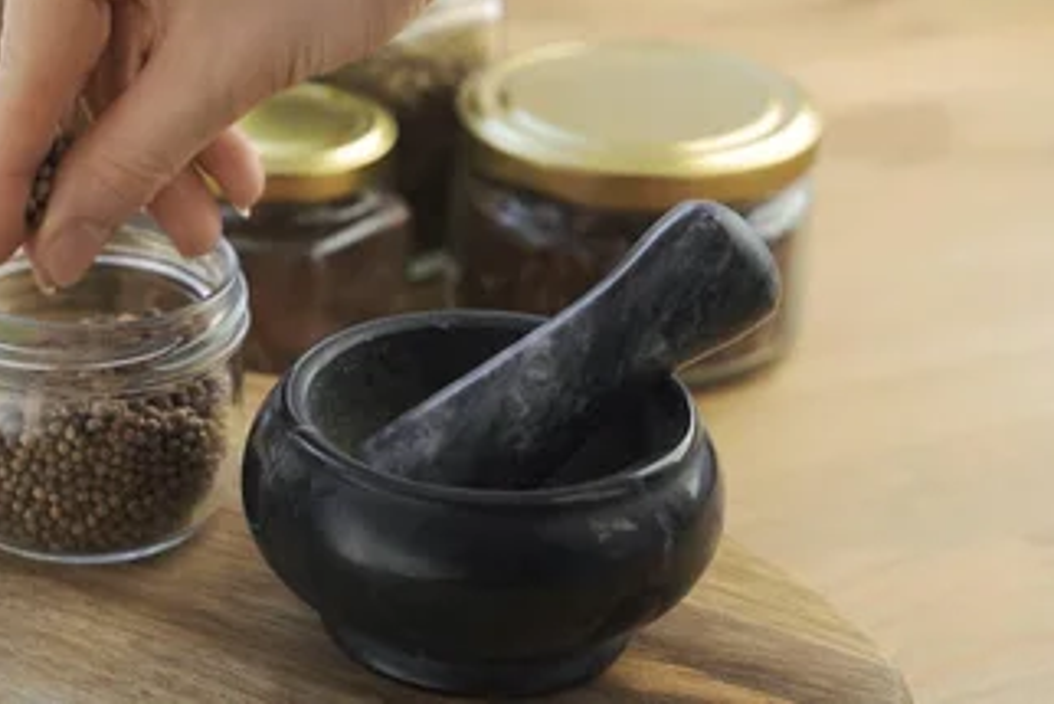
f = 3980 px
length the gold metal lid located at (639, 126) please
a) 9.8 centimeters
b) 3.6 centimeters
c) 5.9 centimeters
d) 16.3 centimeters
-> a)
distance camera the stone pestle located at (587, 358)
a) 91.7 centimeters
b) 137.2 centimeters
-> a)
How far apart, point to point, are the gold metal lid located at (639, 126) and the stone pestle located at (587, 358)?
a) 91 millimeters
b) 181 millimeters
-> b)
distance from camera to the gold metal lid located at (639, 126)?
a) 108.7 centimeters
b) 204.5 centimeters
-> a)
